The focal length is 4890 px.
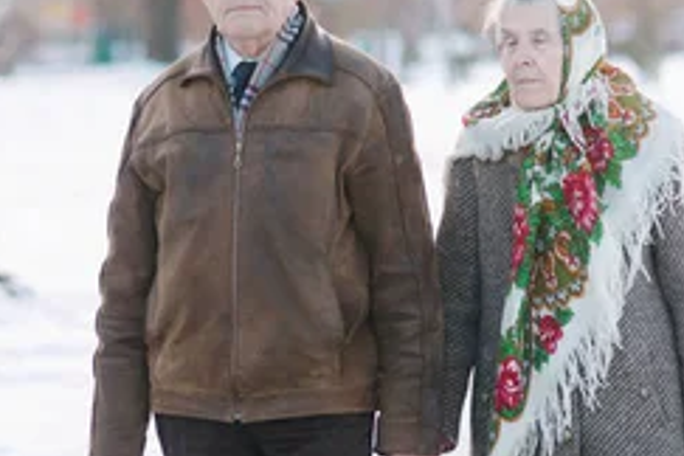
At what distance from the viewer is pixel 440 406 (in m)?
9.21

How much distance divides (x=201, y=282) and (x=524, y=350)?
2.22 feet

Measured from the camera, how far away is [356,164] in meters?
8.98

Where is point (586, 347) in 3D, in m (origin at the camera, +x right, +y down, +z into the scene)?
(0.46, 0.22, 9.15)

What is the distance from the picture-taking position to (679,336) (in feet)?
30.4

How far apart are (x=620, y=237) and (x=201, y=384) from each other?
2.74 feet

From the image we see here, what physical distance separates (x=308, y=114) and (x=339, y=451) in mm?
642

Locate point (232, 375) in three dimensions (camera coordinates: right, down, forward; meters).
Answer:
(-0.20, 0.27, 9.00)

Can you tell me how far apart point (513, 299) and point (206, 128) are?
2.36 feet

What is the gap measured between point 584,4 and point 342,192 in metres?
0.58

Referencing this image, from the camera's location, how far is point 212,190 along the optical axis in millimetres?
8964

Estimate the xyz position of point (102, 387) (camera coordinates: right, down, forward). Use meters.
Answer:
(-0.46, 0.30, 9.30)

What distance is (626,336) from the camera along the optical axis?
921cm

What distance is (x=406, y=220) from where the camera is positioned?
29.8ft

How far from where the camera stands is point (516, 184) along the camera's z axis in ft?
30.5

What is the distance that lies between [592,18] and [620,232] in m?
0.41

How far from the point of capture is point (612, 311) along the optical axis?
9148mm

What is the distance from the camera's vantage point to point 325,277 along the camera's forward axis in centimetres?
894
